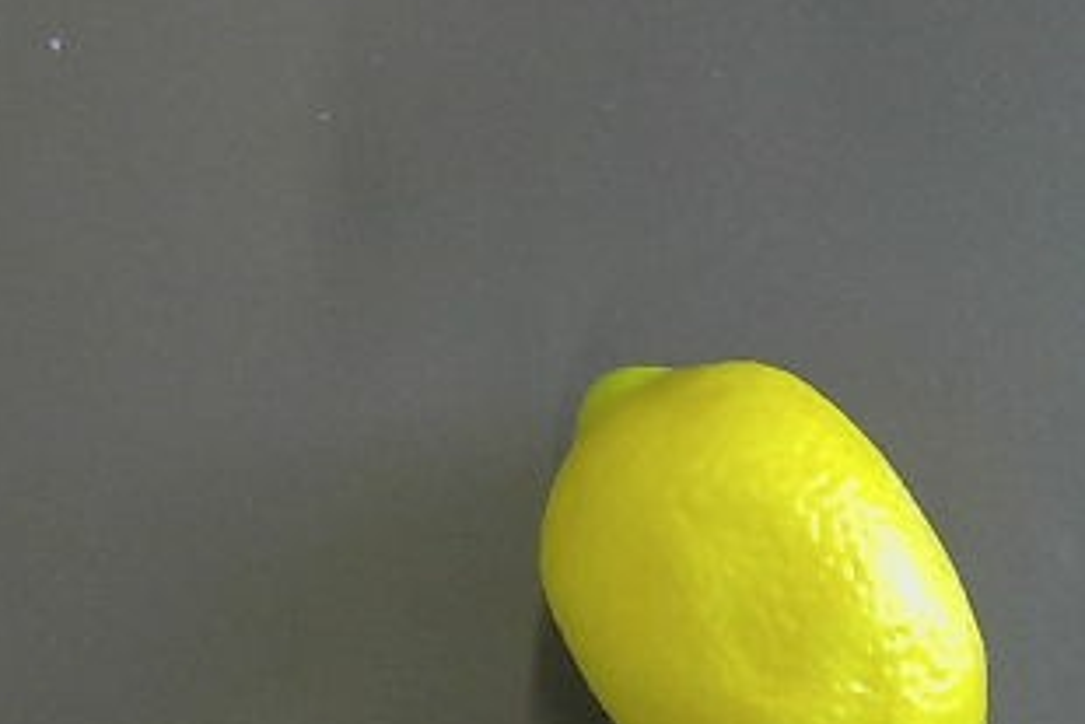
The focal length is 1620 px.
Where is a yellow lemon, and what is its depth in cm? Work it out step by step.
Location: (750, 585)
Endpoints: (615, 717), (918, 515)
Span in pixels = sqrt((918 - 615)**2 + (717 - 515)**2) = 364 px
Real span ~ 5.7 cm
Depth = focal length * real span / span in pixels = 1620 * 5.7 / 364 = 25.4 cm
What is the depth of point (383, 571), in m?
0.306
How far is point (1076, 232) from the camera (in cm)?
31.5
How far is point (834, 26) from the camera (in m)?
0.321
